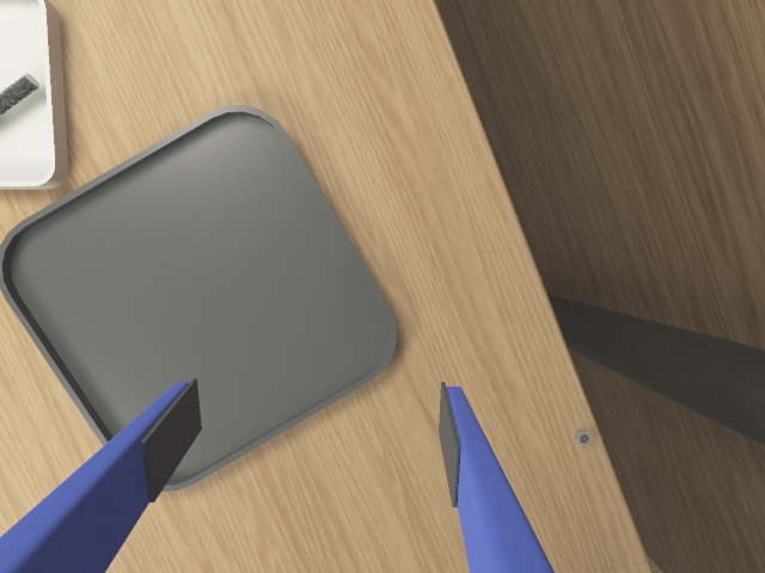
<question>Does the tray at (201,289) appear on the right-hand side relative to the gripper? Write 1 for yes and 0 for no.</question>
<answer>0</answer>
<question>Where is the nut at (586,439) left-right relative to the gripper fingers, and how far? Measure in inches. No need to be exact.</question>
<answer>6in right</answer>
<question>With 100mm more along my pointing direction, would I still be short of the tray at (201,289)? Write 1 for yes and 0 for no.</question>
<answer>1</answer>
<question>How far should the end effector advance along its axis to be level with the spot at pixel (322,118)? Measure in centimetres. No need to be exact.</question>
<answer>26cm</answer>
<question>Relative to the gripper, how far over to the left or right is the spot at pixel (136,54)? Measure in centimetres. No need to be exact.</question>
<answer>15cm left</answer>
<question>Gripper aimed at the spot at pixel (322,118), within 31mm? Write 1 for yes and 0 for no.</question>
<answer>0</answer>
